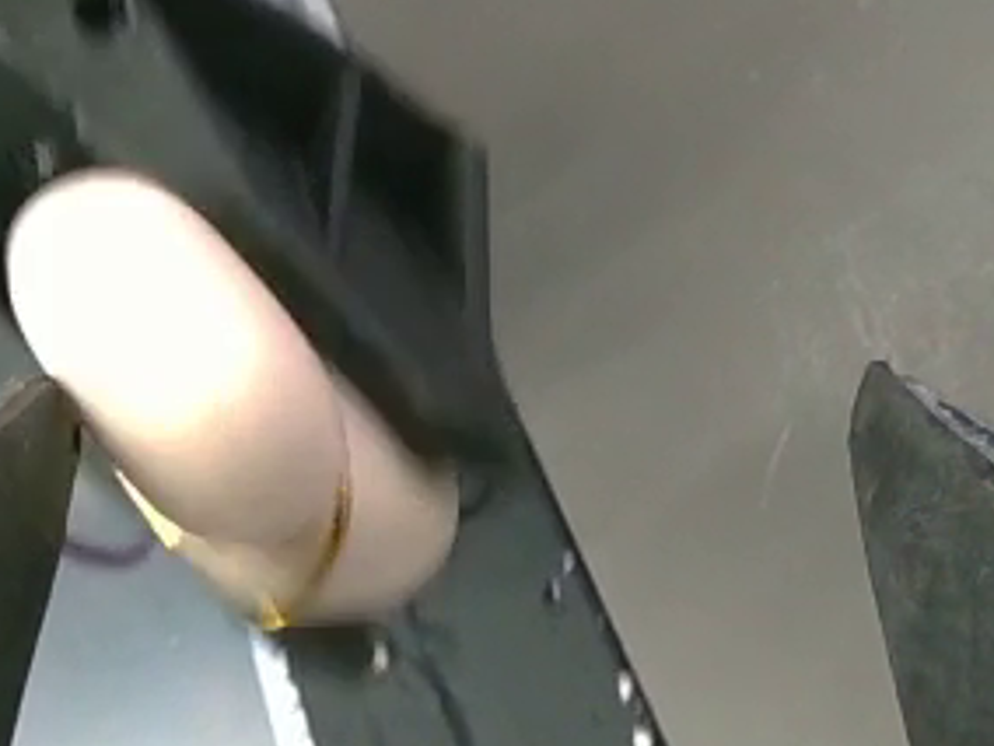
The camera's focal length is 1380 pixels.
Based on the photo, the length of the case near x=204, y=380 is estimated at 6 cm.
